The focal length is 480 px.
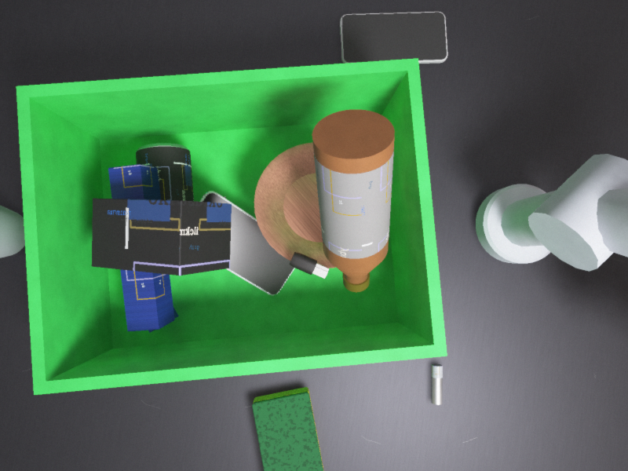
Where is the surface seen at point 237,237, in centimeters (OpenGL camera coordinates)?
(-9.5, -0.2, -59.1)

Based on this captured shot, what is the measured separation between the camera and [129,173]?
522mm

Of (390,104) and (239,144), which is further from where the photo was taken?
(239,144)

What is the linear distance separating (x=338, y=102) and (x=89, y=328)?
1.298 feet

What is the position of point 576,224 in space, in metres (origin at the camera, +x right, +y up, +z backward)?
(0.241, 0.010, -0.438)

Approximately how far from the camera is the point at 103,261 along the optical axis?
0.487 meters

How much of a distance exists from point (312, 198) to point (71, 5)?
42.9 cm

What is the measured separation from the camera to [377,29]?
25.64 inches

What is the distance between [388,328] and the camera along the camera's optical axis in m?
0.595

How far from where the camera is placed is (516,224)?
57.5cm

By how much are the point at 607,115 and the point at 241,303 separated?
0.568m

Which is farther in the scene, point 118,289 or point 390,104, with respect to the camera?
point 118,289

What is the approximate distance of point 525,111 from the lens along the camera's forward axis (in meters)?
0.661

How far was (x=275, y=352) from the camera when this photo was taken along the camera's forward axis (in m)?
0.500

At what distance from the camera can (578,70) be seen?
667 mm

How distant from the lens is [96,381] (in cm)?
45.8

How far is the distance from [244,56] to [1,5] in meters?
0.333

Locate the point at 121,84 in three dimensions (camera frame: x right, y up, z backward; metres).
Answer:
(-0.191, 0.150, -0.473)

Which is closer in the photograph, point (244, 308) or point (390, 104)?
point (390, 104)

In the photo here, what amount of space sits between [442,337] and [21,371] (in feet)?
1.750

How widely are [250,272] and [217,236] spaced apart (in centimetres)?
11.6
